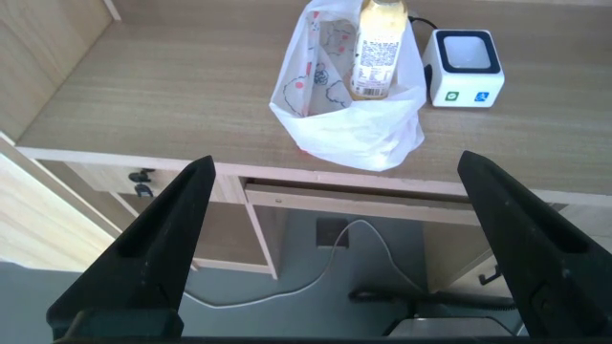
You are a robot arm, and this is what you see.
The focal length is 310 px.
<question>Length of the straight line joining the counter at (143, 105) and the spot at pixel (270, 267)? A rough figure will do.</question>
<answer>My estimate is 58 cm.</answer>
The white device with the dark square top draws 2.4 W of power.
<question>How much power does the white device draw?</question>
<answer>2.4 W</answer>
<question>Camera distance of the counter at (143, 105)? A rough figure will do.</question>
<answer>Maybe 48 cm.</answer>
<question>Find the depth of the spot at pixel (270, 267). A rough figure will do.</question>
<answer>It's roughly 91 cm from the lens.</answer>
<question>Find the depth of the spot at pixel (426, 42). A rough figure will do.</question>
<answer>I'd say 58 cm.</answer>
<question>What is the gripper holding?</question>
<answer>Nothing</answer>
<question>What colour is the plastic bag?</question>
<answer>The plastic bag is white.</answer>
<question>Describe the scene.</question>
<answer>A wooden desk or counter holds an open white plastic bag, a bottle with a printed label and a small white device with a dark square on top. Below the top are a drawer with a lock and keys, a pale cable and a grey floor. Two black gripper fingers reach in from the lower left and right.</answer>
